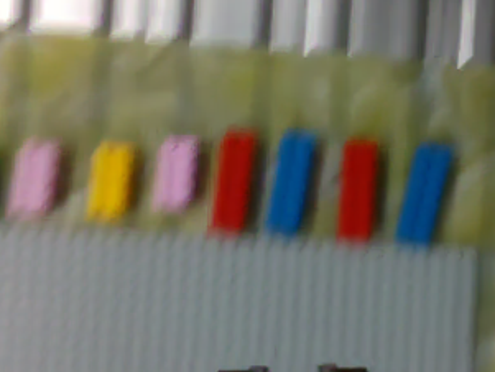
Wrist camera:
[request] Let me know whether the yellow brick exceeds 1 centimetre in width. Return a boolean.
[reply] true
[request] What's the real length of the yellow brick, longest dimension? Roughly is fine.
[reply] 4 centimetres
